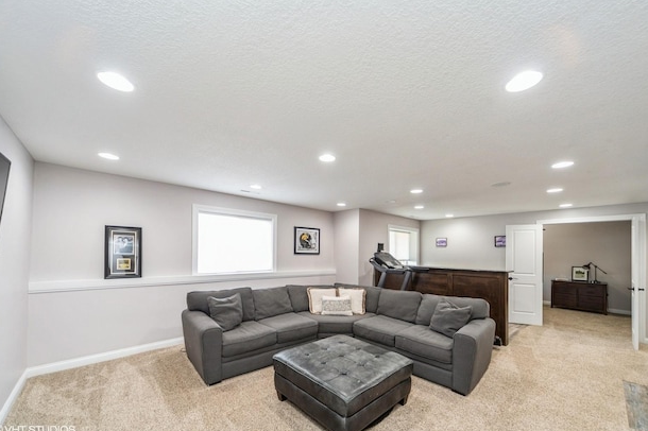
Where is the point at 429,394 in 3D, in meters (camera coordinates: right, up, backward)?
(1.08, -1.82, -2.92)

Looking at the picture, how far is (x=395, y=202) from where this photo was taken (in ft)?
17.8

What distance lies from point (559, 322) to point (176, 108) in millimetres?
7711

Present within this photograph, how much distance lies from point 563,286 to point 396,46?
858 cm

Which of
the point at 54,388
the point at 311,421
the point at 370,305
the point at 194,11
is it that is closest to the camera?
the point at 194,11

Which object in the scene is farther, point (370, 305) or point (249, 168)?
point (370, 305)

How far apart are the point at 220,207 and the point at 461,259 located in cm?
612

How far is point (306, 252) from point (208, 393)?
3.52 m

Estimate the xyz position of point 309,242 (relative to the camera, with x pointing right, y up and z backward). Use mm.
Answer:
(-308, -584, -6224)

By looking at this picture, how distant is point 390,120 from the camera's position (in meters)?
2.07

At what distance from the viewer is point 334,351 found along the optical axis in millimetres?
2942

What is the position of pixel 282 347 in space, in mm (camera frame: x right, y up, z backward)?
(-533, -1683, -3670)

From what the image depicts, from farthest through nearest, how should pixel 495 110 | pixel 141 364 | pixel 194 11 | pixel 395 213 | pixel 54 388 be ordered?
pixel 395 213
pixel 141 364
pixel 54 388
pixel 495 110
pixel 194 11

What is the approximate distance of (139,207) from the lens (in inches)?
160

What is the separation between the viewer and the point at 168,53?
1378 millimetres

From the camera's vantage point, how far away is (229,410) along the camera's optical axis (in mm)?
2579

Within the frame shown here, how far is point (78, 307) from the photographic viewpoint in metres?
3.50

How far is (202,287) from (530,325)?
6269 mm

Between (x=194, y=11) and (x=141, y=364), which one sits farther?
(x=141, y=364)

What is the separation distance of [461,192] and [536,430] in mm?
3056

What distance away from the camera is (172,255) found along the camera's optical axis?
4.34 metres

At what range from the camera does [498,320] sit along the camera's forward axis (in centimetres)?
444

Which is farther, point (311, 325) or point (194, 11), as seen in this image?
point (311, 325)
